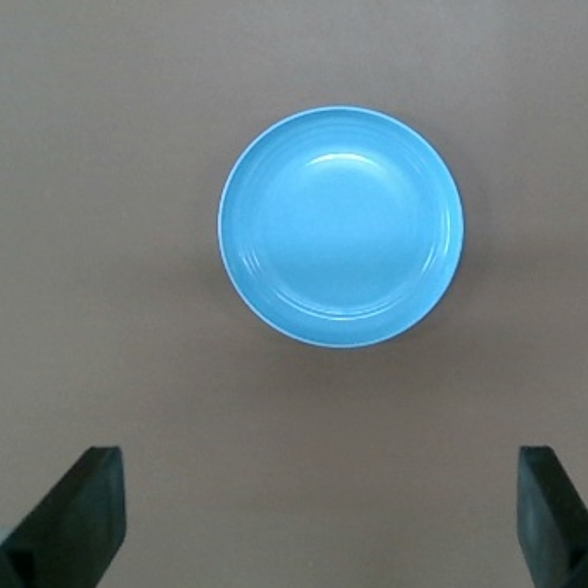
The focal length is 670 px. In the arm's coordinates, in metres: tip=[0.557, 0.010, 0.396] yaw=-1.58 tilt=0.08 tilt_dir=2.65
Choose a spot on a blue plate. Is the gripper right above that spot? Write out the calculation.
Blue plate: pixel (339, 227)
Where the gripper would land: (371, 206)
Error right in the image ≈ -0.026 m
Error up in the image ≈ -0.017 m
Image right, in the arm's axes = (cos(yaw), sin(yaw)) = (cos(-1.58), sin(-1.58)) = (-0.009, -1.000)
Image up, in the arm's axes = (-sin(yaw), cos(yaw)) = (1.000, -0.009)
Move = error right · image right + error up · image up = -0.026 · (-0.009, -1.000) + (-0.017) · (1.000, -0.009) = (-0.017, 0.026) m
New position = tip + move = (0.557, 0.010) + (-0.017, 0.026) = (0.540, 0.036) m
Length of the move = √((-0.017)² + 0.026²) = 0.031 m
Lined up (within 0.02 m)? 0.031 ≥ 0.02, so no
